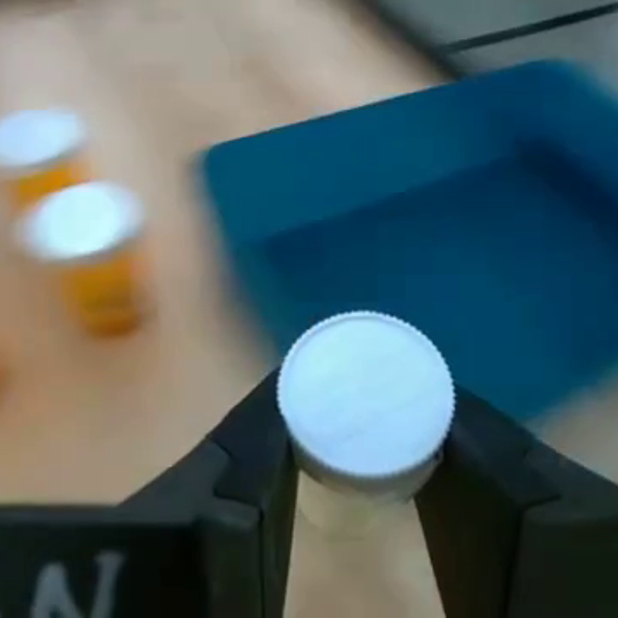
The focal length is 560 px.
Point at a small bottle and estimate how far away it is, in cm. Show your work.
Position in the image: (366, 404)
Edge pixels: (347, 312), (390, 507)
Size in the image = √((390 − 347)² + (507 − 312)²) = 200 px
Actual size ≈ 3.1 cm
Distance = focal length × actual size ÷ size in the image = 560 × 3.1 ÷ 200 = 8.7 cm
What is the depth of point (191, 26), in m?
0.49
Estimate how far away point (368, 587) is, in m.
0.22
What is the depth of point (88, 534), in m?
0.04
